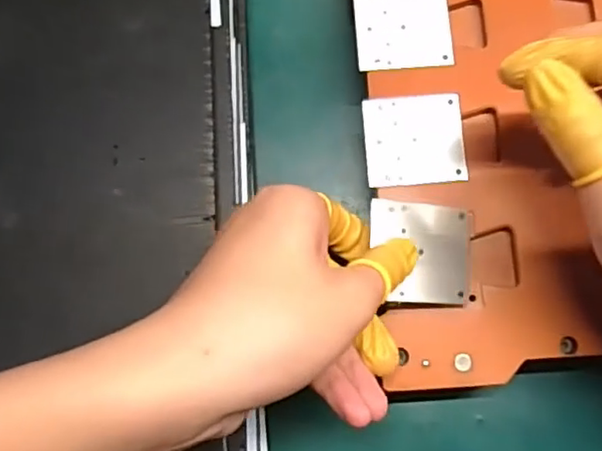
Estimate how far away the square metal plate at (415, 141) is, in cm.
29.2
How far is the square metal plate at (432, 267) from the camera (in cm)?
27.2
